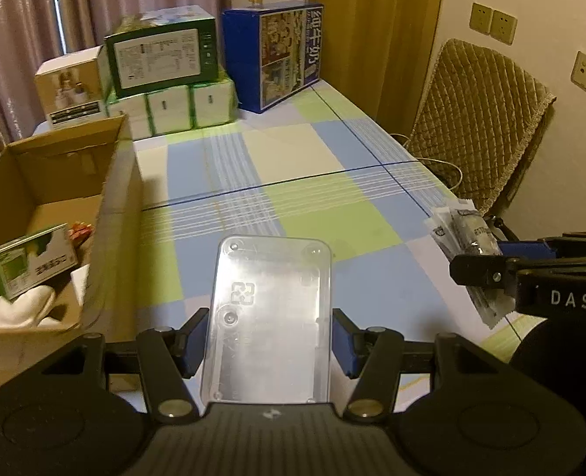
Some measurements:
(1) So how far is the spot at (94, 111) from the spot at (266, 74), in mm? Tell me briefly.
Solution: Around 364mm, point to point.
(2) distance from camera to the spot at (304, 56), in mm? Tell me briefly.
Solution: Maybe 719mm.
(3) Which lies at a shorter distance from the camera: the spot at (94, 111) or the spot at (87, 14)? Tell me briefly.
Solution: the spot at (94, 111)
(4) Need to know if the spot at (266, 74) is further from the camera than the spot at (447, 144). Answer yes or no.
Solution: No
